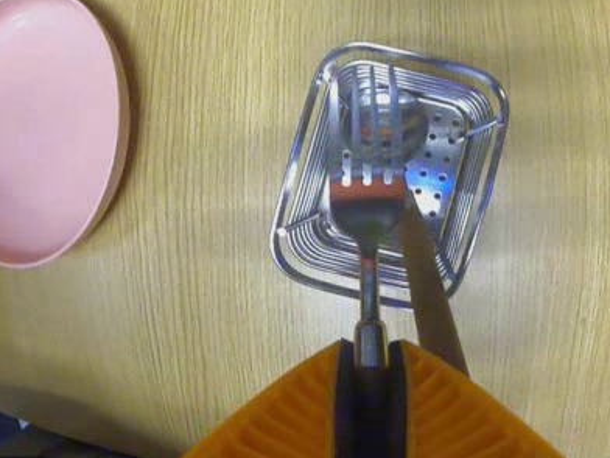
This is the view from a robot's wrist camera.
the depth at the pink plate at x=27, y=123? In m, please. It's about 0.319 m away.
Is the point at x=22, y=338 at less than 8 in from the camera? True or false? false
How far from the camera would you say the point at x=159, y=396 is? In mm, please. Somewhere near 329 mm.
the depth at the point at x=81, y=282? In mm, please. Depth: 330 mm.
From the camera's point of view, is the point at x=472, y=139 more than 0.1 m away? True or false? true
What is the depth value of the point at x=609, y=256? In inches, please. Maybe 9.9 in.
